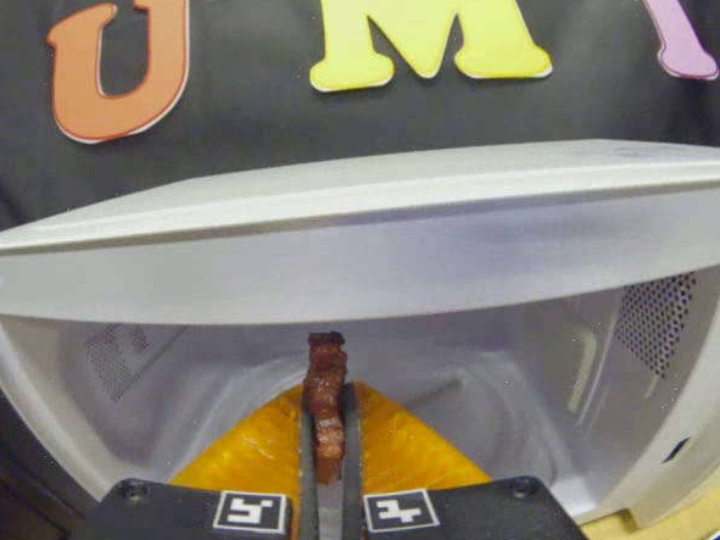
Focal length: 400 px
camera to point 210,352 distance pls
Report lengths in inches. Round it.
13 in.

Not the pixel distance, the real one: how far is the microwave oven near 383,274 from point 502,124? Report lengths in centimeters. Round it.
50 cm.

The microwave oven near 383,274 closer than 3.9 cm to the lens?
No.

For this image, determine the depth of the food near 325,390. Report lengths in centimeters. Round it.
13 cm.

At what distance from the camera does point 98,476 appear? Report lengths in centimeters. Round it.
14 cm.

